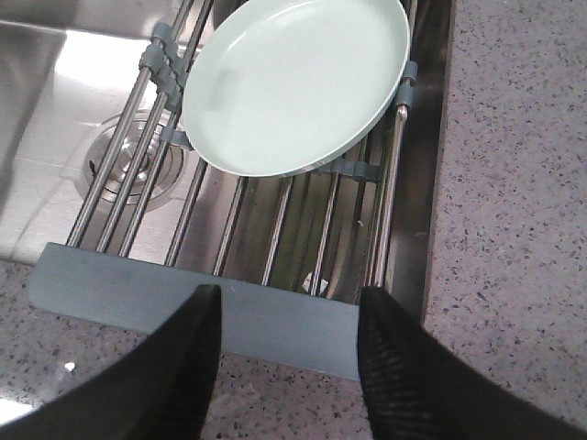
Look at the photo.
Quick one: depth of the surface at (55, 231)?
0.48 m

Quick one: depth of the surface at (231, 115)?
0.37 m

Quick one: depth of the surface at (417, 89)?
0.32 m

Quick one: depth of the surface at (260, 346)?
0.21 m

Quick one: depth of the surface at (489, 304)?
0.24 m

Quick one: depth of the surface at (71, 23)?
0.59 m

